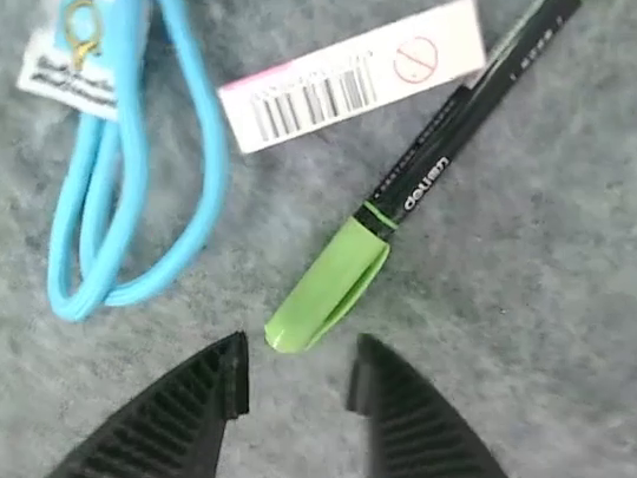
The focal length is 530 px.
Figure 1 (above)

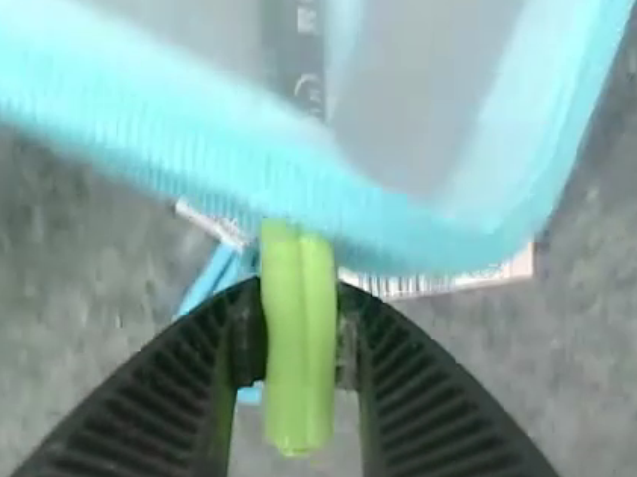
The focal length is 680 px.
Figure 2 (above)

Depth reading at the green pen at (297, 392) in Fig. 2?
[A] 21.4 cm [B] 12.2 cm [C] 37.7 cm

B

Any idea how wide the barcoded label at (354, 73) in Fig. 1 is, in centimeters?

1.6 cm

